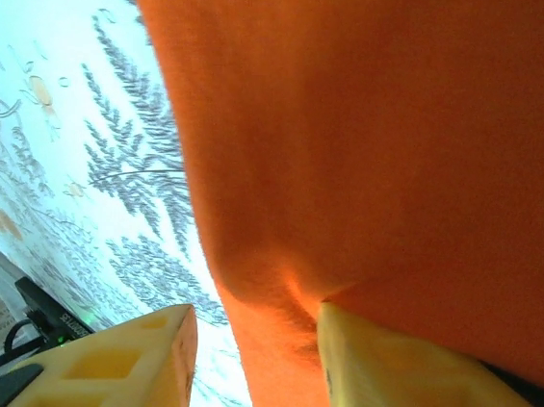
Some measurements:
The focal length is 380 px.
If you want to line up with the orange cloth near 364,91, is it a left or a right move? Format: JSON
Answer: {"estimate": "right"}
